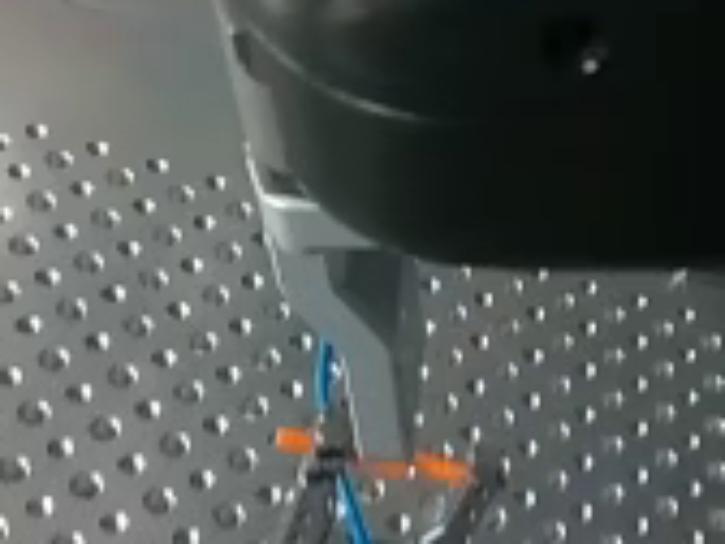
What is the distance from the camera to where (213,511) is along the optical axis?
0.389m

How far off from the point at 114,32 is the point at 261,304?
132mm

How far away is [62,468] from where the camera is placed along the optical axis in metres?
0.387

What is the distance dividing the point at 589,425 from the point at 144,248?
15.9 cm

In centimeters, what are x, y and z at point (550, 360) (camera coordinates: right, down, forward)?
(6.5, 3.1, 45.6)

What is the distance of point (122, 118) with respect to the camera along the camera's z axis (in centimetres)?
48.3

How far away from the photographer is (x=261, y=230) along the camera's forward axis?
46.5 centimetres

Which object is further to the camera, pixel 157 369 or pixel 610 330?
pixel 610 330

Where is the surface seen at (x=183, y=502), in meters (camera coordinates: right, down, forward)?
(-0.052, 0.067, 0.388)

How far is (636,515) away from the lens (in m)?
0.422

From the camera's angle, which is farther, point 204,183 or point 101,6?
point 101,6

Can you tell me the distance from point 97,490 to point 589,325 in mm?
183

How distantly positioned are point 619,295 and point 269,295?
132 millimetres

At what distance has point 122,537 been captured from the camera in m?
0.377

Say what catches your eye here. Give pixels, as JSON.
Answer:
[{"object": "orange-tabbed metal fork clip", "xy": [442, 472]}]

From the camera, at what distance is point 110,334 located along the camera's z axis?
421mm

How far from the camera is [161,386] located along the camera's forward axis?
0.412 metres
